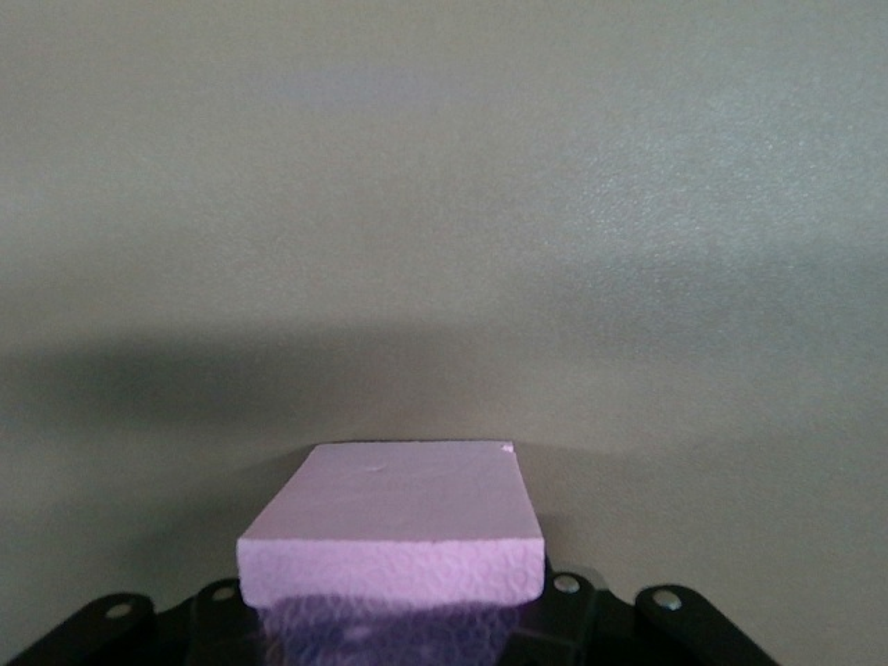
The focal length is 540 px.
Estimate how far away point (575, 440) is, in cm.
16.4
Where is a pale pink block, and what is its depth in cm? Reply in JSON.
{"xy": [411, 523], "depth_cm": 11.1}
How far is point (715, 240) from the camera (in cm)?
15.6
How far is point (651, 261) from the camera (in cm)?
15.8
